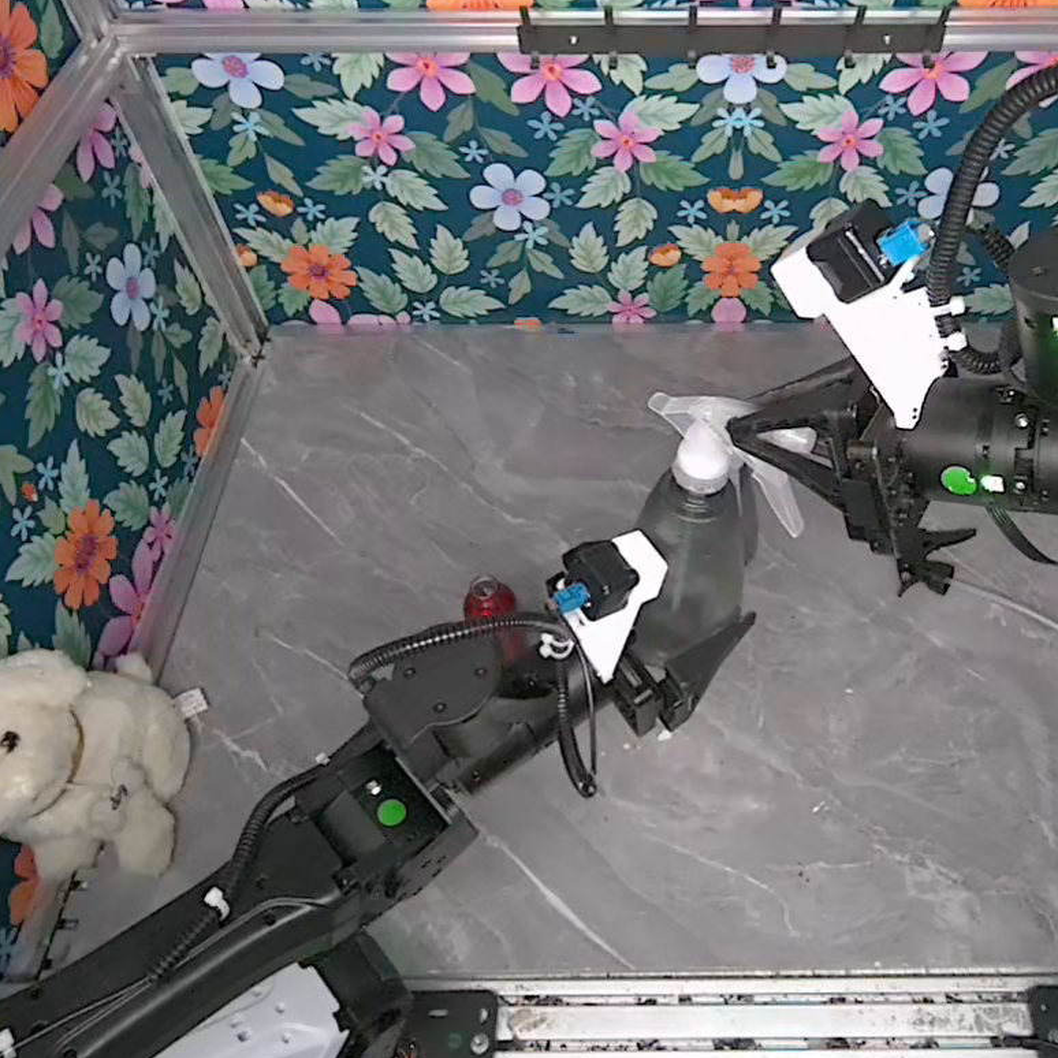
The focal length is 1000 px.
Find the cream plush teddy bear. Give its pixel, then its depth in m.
(43, 760), 0.735 m
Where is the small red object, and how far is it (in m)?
(487, 602), 0.871 m
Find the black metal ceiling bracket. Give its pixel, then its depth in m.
(608, 37), 0.936 m
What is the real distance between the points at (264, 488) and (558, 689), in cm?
63.7
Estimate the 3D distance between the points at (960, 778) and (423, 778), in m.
0.533
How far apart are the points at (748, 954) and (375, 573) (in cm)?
50.6
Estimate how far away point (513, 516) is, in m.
1.063
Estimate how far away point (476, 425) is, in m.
1.144
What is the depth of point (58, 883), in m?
0.864
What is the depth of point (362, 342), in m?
1.230
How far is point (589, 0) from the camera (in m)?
0.949
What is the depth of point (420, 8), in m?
0.948
